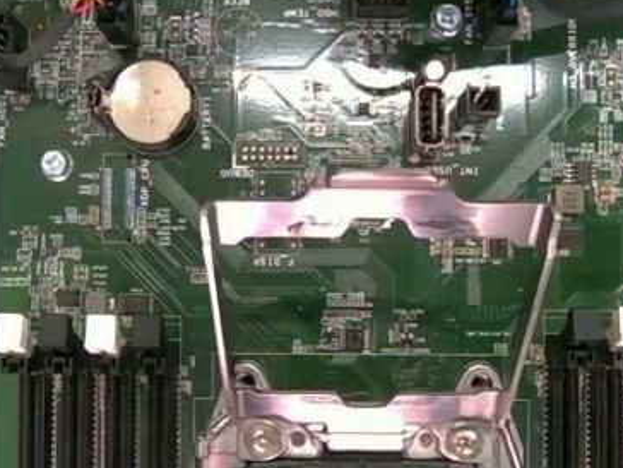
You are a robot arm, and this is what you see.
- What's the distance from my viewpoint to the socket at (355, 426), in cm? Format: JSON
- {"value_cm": 15.2}
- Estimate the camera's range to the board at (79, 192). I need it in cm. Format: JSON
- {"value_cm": 16.6}
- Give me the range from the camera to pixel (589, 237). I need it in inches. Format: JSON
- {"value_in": 6.4}
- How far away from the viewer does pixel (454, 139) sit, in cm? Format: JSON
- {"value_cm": 16.5}
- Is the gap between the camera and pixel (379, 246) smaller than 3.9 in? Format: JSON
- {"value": false}
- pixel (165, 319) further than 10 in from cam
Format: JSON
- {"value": false}
